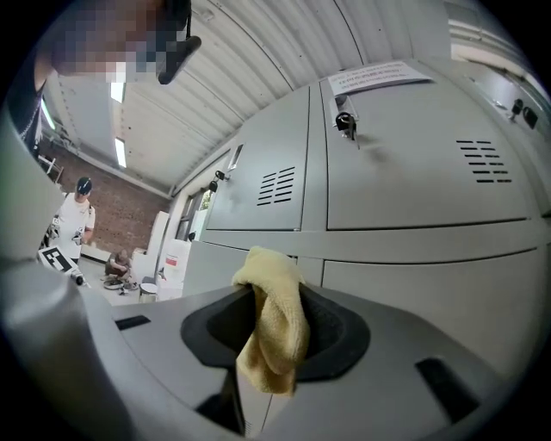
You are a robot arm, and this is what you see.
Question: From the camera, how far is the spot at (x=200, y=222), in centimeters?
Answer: That's 244.4 cm.

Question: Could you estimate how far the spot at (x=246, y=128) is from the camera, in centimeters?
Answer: Its depth is about 40.2 cm.

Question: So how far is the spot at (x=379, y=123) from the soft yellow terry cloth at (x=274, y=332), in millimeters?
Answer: About 262 mm.

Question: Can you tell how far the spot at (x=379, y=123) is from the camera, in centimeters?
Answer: 12.8 cm from the camera.

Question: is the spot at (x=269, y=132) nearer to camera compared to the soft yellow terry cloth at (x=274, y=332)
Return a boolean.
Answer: False

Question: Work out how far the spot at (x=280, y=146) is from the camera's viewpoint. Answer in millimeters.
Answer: About 237 mm from the camera.

